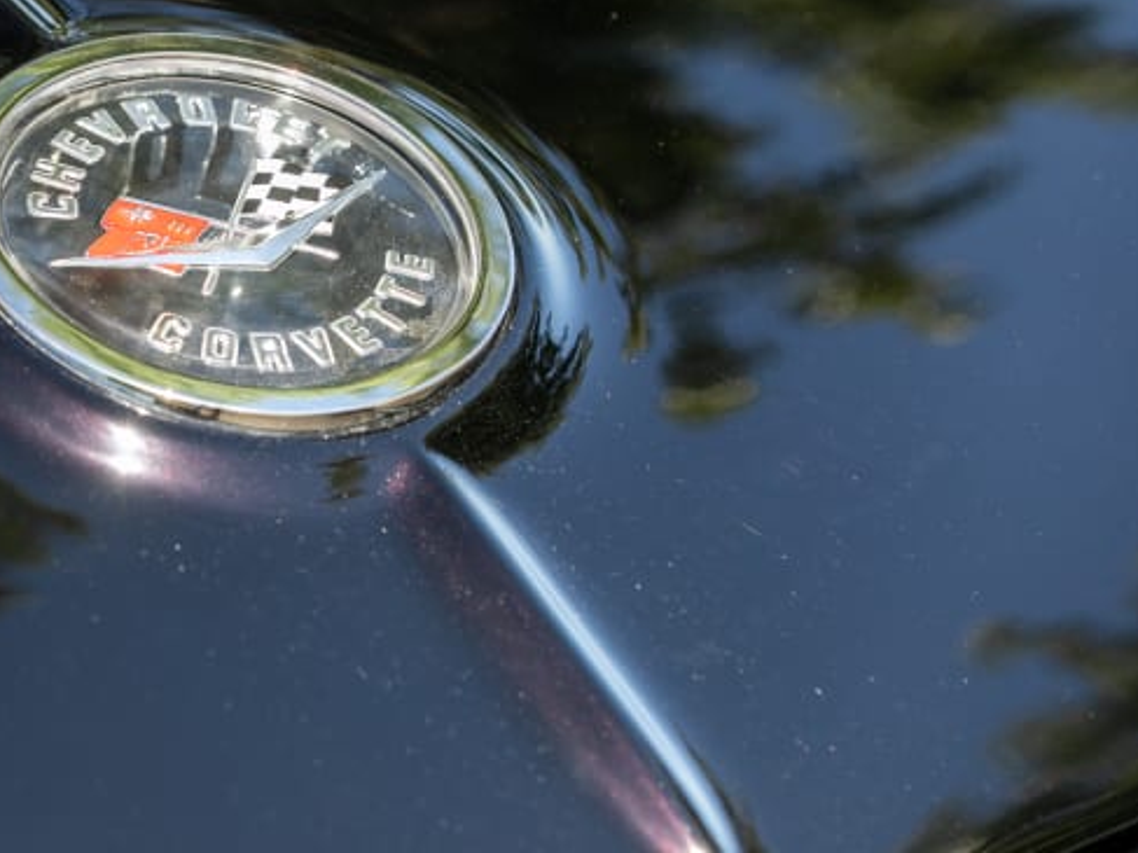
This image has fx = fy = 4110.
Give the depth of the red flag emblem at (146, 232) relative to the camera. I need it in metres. 0.689 m
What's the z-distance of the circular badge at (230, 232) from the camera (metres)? 0.691 m
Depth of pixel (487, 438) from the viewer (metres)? 0.675 m
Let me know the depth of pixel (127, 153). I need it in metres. 0.706 m
